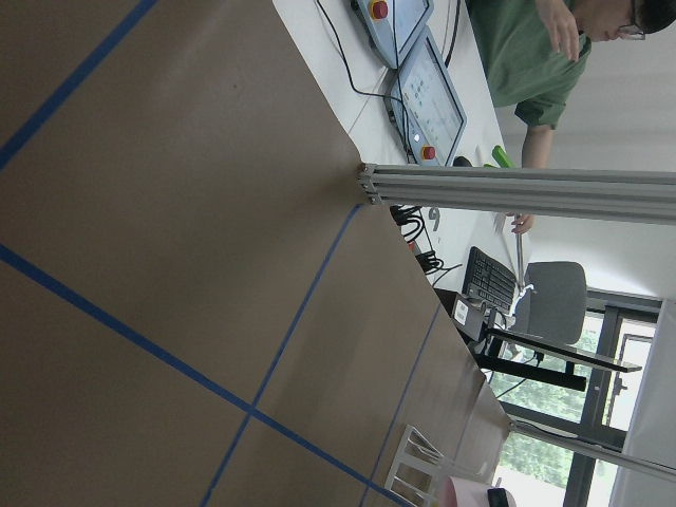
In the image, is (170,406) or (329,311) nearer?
(170,406)

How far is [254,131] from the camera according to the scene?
0.586m

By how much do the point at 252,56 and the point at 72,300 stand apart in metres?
0.331

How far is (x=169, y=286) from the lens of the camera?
52.0cm

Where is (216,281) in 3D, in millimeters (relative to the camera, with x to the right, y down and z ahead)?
(-142, 29, 569)

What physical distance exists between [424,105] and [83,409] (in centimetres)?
87.5

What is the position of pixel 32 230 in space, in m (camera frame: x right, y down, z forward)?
(-0.254, -0.021, 0.407)

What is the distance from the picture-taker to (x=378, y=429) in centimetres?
92.2

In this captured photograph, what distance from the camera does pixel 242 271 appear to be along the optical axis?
1.967 feet

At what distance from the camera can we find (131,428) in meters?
0.504

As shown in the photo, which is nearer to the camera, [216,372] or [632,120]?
[216,372]

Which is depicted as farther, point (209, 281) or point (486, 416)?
point (486, 416)

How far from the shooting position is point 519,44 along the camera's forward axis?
4.343ft

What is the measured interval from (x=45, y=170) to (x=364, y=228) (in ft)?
1.595

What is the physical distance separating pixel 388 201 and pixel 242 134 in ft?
0.942

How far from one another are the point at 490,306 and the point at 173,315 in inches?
47.50

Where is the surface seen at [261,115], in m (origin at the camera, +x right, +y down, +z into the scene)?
(-0.093, -0.170, 0.592)

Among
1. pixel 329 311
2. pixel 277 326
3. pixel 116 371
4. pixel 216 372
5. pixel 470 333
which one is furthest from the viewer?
pixel 470 333

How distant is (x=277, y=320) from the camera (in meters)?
0.662

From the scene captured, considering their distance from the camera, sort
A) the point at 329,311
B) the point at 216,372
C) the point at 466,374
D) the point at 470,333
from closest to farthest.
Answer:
the point at 216,372 → the point at 329,311 → the point at 466,374 → the point at 470,333

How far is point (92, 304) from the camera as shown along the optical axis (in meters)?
0.456

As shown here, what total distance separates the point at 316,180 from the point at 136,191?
0.888ft

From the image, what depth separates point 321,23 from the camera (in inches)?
31.91
